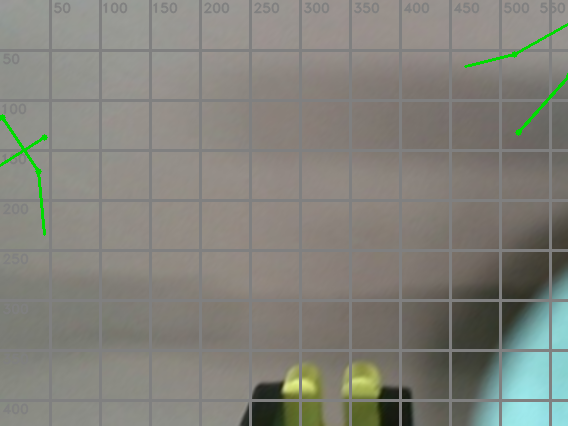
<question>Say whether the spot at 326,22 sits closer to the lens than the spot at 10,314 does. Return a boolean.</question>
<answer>True</answer>
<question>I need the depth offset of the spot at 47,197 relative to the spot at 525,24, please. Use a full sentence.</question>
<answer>The front-to-back separation from the spot at 525,24 back to the spot at 47,197 is 32 mm.</answer>
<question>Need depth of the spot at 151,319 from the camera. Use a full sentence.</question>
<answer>The spot at 151,319 has a depth from the camera of 251 mm.</answer>
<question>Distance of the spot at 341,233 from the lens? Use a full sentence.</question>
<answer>From the viewpoint of this photo, the spot at 341,233 is 235 mm away.</answer>
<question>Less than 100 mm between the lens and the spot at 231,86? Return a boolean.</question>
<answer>False</answer>
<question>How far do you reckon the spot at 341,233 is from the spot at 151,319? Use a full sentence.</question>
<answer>The direct distance between the spot at 341,233 and the spot at 151,319 works out to 79 mm.</answer>
